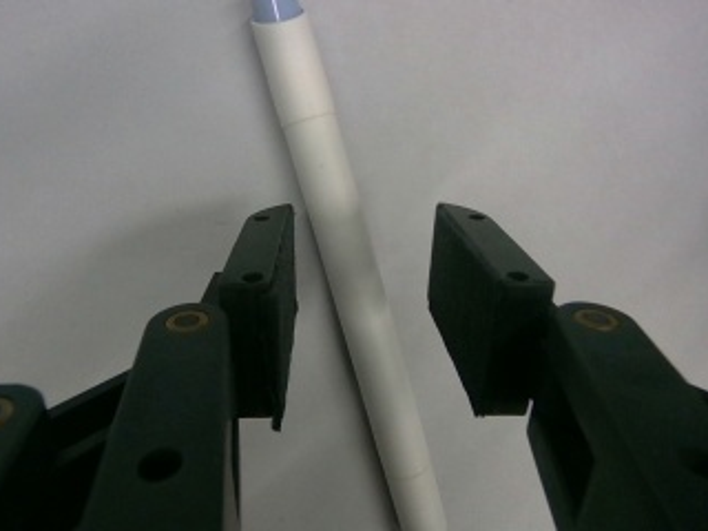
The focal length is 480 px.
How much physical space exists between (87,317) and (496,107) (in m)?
0.12

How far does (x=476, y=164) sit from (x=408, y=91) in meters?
0.03

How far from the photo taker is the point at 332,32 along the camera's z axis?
0.12 metres

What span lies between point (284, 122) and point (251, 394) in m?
0.06

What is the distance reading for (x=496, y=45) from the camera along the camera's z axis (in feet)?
0.43

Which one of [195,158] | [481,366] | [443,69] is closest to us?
[481,366]

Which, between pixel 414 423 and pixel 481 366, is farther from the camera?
pixel 414 423

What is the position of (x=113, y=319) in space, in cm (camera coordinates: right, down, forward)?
(-5.4, 1.2, 10.5)

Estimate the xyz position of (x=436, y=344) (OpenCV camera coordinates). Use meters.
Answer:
(0.023, 0.022, 0.137)

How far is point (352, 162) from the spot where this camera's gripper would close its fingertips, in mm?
30

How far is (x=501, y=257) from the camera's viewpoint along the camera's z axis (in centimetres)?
7.8

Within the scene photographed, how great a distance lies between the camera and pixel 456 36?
5.04 inches

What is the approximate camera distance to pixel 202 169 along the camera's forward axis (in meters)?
0.11

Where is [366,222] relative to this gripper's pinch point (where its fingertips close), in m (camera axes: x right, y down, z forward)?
(-0.002, -0.013, 0.013)

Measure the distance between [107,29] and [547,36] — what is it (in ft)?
0.38

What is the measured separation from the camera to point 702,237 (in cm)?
17.1

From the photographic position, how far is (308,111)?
4.24 inches

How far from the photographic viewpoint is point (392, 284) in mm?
129

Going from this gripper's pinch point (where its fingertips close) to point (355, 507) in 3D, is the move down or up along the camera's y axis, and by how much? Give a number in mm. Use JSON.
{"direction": "down", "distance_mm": 65}

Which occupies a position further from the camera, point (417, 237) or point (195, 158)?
point (417, 237)

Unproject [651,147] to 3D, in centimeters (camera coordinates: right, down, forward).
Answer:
(9.5, -3.8, 15.7)

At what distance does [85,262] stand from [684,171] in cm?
18.2

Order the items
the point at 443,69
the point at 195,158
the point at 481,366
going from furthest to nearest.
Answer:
the point at 443,69
the point at 195,158
the point at 481,366

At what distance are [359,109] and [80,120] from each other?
2.50 inches

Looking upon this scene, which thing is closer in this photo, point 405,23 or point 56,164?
point 56,164

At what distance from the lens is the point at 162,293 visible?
0.355ft

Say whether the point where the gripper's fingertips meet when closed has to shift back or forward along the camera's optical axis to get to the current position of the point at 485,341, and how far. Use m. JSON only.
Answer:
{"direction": "back", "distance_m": 0.036}
